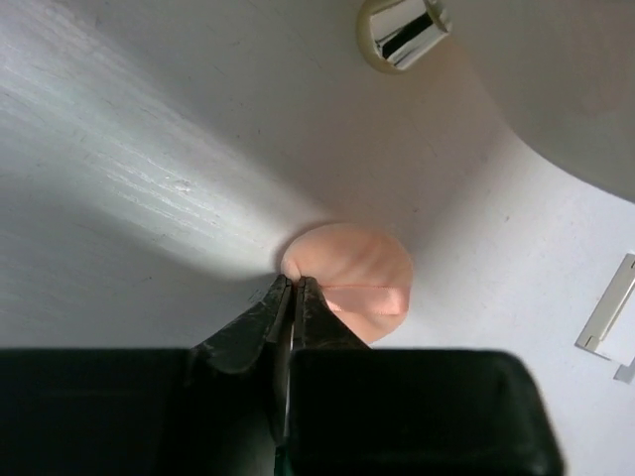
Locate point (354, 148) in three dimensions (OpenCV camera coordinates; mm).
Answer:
(17, -35, 147)

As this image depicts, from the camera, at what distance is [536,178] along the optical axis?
0.20 metres

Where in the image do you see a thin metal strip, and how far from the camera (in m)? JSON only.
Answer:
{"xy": [607, 317], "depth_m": 0.277}

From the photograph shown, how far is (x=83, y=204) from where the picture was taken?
0.11 meters

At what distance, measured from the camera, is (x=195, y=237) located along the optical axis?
130mm

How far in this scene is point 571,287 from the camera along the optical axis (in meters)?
0.26

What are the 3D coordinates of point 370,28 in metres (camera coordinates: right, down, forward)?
(0.020, -0.071, 0.128)

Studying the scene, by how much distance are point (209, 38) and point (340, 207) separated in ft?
0.24

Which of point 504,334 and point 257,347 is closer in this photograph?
point 257,347

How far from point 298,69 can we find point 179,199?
5.7 cm

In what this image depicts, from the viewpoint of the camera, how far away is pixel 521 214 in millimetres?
207

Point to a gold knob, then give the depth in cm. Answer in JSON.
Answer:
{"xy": [403, 30], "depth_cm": 13.3}

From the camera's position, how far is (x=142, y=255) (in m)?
0.12

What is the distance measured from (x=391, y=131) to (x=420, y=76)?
0.02 meters

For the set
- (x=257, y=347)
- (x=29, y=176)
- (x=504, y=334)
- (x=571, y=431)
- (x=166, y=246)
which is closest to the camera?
(x=257, y=347)

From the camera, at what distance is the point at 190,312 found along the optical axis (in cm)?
13.8

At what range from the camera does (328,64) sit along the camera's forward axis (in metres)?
0.13

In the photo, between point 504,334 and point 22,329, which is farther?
point 504,334

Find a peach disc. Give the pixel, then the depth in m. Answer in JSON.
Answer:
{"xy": [362, 277], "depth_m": 0.160}
